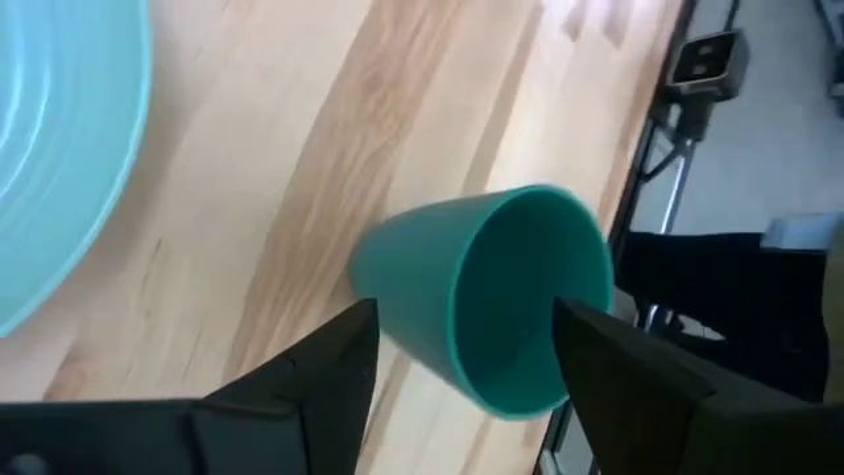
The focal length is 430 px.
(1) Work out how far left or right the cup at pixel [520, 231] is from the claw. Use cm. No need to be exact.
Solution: Right by 3 centimeters.
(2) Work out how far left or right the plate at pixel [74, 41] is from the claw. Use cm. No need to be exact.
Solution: Left by 12 centimeters.
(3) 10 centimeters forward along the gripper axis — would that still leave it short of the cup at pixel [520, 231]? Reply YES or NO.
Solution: NO.
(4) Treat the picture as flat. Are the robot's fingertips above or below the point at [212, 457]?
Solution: Above.
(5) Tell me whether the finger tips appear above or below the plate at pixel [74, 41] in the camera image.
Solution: Below.
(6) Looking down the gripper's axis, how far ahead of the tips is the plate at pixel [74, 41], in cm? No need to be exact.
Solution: 5 centimeters.
